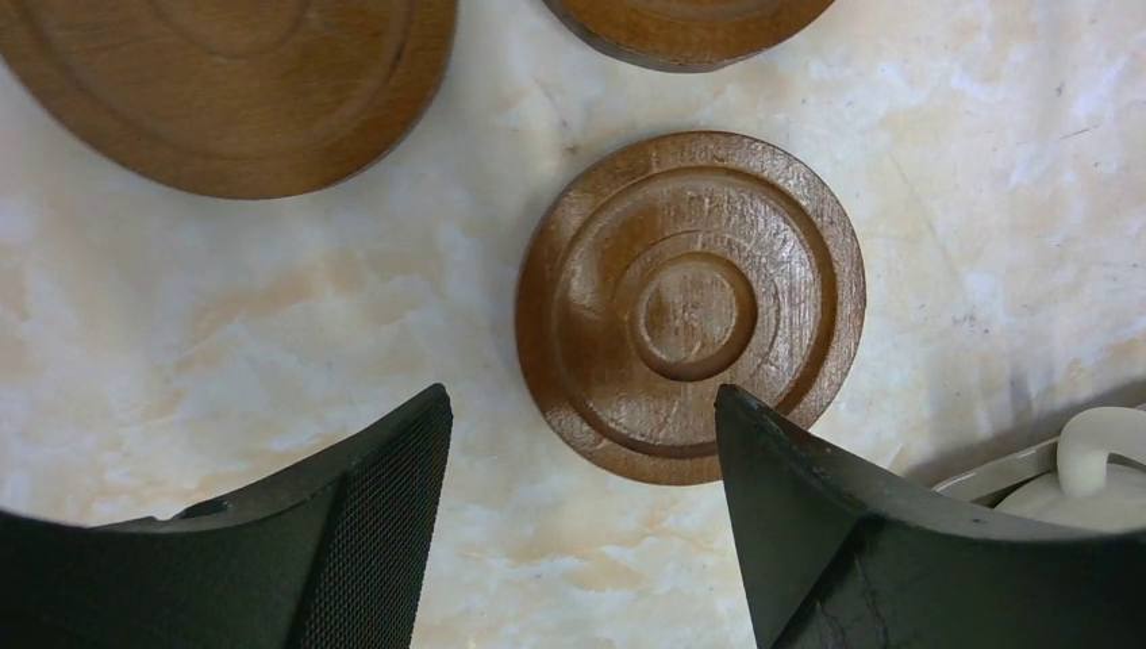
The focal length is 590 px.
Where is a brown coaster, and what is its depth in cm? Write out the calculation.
Position in the image: (689, 291)
Opposite edges: (531, 391), (845, 213)
Size in pixels = sqrt((845 - 531)**2 + (391 - 213)**2) = 361 px
Actual size ~ 11.2 cm
Depth = focal length * actual size / size in pixels = 590 * 11.2 / 361 = 18.3 cm
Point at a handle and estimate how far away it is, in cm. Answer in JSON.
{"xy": [1104, 431], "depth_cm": 18.4}
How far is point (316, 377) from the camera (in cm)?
17.3
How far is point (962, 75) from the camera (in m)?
0.180
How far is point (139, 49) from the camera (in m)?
0.141
